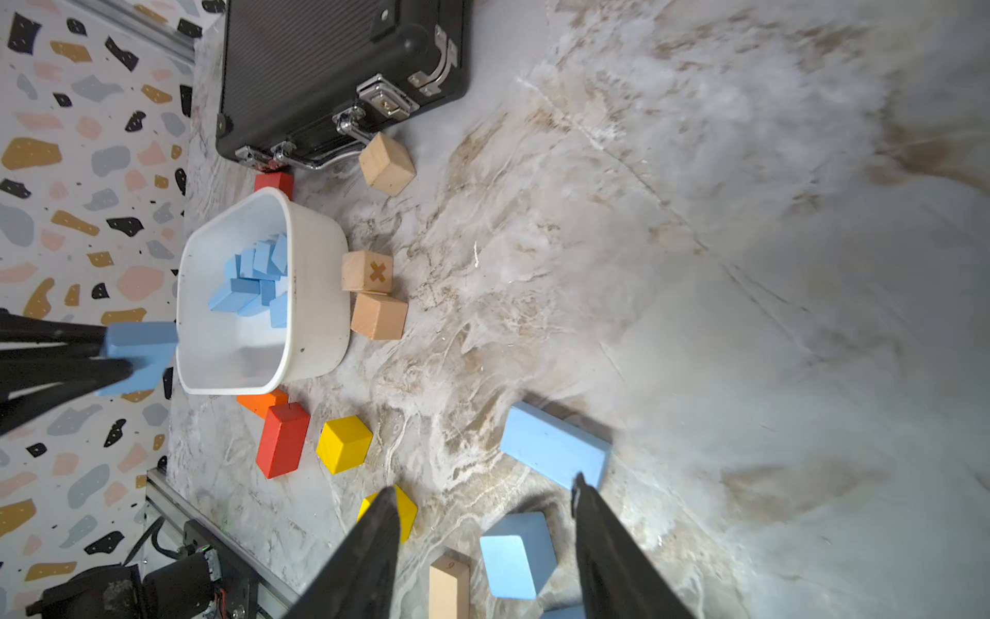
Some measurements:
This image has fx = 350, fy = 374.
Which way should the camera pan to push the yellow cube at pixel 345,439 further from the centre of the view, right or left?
Right
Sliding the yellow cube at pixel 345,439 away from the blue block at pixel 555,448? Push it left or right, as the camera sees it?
Left
